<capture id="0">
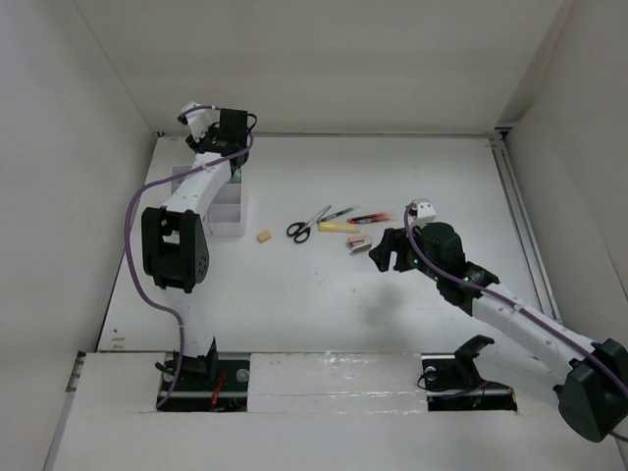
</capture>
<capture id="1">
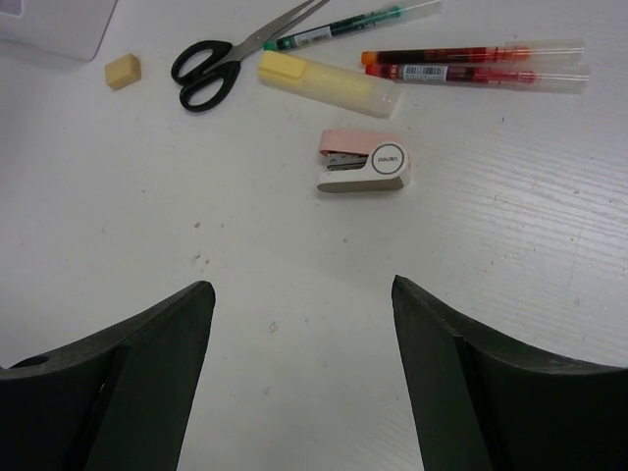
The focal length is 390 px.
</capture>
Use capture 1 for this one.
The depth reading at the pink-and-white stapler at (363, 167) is 25.8 cm.
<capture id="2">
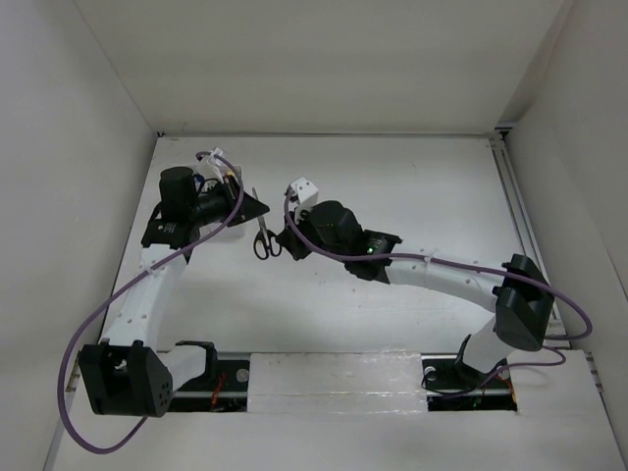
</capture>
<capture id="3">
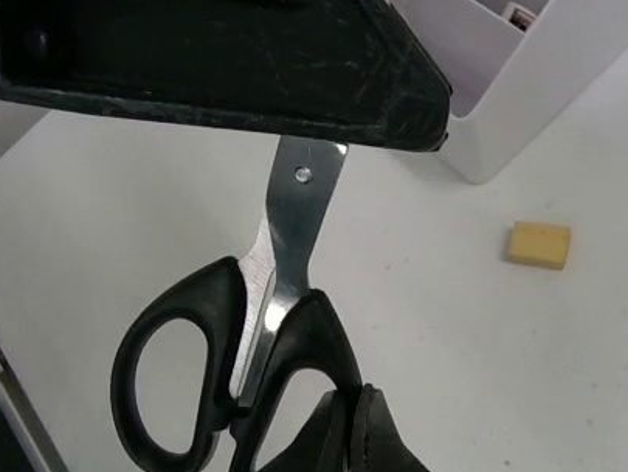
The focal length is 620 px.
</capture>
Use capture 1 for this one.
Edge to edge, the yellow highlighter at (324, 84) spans 2.7 cm.
